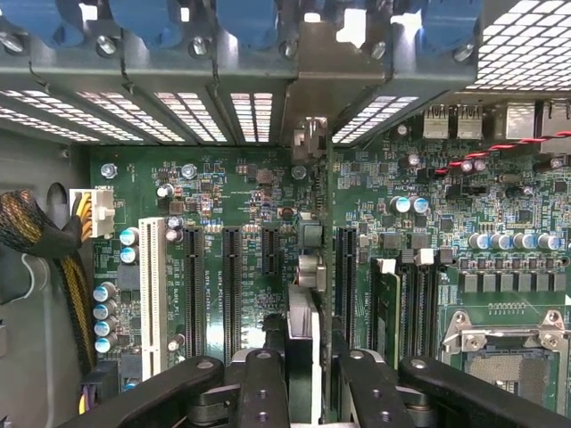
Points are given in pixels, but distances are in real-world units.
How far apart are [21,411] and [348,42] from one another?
0.601ft

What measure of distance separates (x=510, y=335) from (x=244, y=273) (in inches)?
5.97

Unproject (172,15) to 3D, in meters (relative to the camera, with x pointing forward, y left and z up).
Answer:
(0.069, 0.022, 0.040)

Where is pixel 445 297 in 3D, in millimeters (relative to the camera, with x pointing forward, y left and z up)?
(198, -91, -45)

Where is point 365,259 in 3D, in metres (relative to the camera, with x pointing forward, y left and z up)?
(0.194, -0.045, -0.023)

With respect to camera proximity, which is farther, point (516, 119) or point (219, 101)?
point (516, 119)

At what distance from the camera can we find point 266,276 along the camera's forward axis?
0.19 m

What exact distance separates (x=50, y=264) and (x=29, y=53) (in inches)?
4.50

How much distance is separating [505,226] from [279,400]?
177 mm

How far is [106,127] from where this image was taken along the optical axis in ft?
0.46

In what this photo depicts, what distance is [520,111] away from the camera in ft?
0.54

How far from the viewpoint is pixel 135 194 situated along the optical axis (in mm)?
185

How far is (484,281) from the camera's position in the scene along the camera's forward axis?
192 mm

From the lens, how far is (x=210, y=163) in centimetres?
18.7

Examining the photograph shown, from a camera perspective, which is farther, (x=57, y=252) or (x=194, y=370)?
(x=57, y=252)

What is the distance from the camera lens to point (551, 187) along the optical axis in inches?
7.79

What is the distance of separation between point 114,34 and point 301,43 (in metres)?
0.04

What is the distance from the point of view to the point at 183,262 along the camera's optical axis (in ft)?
0.61

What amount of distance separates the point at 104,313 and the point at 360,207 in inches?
5.76

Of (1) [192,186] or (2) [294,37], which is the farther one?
(1) [192,186]

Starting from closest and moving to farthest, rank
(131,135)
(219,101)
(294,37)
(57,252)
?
1. (294,37)
2. (219,101)
3. (57,252)
4. (131,135)

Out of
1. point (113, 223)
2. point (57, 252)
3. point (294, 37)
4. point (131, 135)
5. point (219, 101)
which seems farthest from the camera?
point (113, 223)

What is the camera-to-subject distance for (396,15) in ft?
0.26
